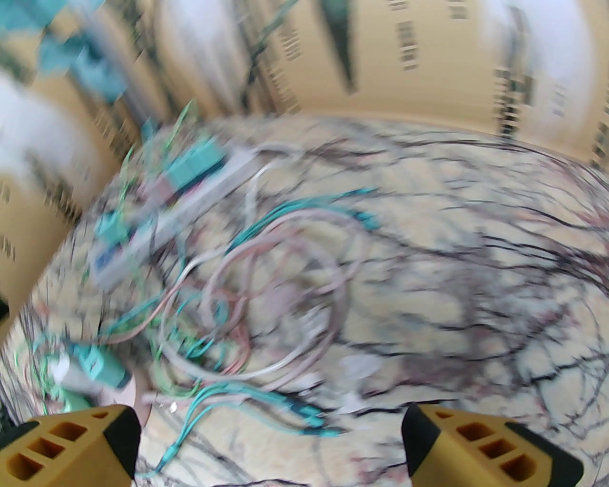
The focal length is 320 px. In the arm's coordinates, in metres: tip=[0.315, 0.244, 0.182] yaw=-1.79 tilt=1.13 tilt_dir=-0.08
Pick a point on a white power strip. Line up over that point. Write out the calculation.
White power strip: pixel (108, 269)
Going straight down, the gripper lands at: (340, 428)
Gap right in the picture: about -0.292 m
Gap up in the picture: about 0.198 m
Picture right, in the arm's axes = (cos(yaw), sin(yaw)) = (cos(-1.79), sin(-1.79)) = (-0.217, -0.976)
Picture up, in the arm's axes = (-sin(yaw), cos(yaw)) = (0.976, -0.217)
Move = gap right * picture right + gap up * picture up = -0.292 * (-0.217, -0.976) + 0.198 * (0.976, -0.217) = (0.257, 0.242) m
Target = tip + move = (0.315, 0.244) + (0.257, 0.242) = (0.572, 0.486) m
Length of the move = sqrt(0.257^2 + 0.242^2) = 0.353 m
Lined up before the move (within 0.02 m)? 0.353 >= 0.02, so no
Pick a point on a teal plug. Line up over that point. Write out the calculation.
Teal plug: pixel (102, 367)
Going straight down, the gripper lands at: (340, 428)
Gap right in the picture: about -0.208 m
Gap up in the picture: about 0.044 m
Picture right, in the arm's axes = (cos(yaw), sin(yaw)) = (cos(-1.79), sin(-1.79)) = (-0.217, -0.976)
Picture up, in the arm's axes = (-sin(yaw), cos(yaw)) = (0.976, -0.217)
Move = gap right * picture right + gap up * picture up = -0.208 * (-0.217, -0.976) + 0.044 * (0.976, -0.217) = (0.088, 0.193) m
Target = tip + move = (0.315, 0.244) + (0.088, 0.193) = (0.403, 0.437) m
Length of the move = sqrt(0.088^2 + 0.193^2) = 0.212 m
Lined up before the move (within 0.02 m)? 0.212 >= 0.02, so no
